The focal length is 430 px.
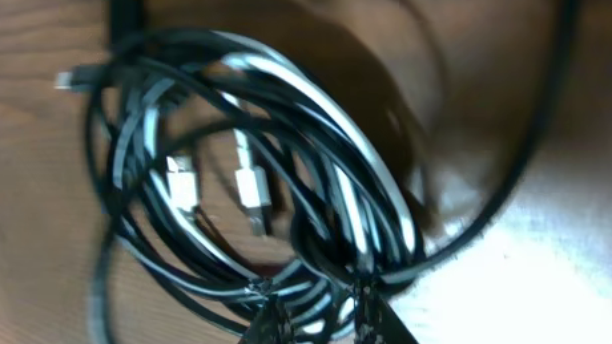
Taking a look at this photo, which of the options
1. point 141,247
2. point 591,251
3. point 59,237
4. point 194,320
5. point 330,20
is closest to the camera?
point 591,251

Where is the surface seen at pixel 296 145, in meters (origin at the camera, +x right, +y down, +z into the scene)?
(-0.003, -0.008, 0.124)

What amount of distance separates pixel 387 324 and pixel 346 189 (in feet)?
0.17

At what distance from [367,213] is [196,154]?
9.0 cm

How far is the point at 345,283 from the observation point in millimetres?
123

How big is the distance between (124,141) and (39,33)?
0.10 metres

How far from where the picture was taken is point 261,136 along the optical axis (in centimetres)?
13.1

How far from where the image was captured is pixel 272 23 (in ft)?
0.48

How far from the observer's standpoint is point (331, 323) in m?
0.14

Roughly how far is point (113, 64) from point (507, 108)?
0.13 metres

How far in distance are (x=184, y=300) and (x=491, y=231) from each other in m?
0.13

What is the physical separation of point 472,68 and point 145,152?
12.7cm

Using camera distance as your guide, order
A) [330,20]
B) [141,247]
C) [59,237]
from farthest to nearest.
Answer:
[59,237] → [141,247] → [330,20]

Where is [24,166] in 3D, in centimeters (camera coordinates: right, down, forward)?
(-17.5, -0.3, 26.8)

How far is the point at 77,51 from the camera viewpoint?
0.21 metres

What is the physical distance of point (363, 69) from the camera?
0.13 meters

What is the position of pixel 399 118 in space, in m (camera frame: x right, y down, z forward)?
(0.028, -0.016, 0.129)

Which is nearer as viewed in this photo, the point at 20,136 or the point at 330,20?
the point at 330,20

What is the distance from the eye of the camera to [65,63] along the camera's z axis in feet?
0.71

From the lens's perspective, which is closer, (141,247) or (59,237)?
(141,247)

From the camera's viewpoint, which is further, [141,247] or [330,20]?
[141,247]

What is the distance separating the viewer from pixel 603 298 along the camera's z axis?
11.1 centimetres

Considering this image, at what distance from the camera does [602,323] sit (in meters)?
0.11
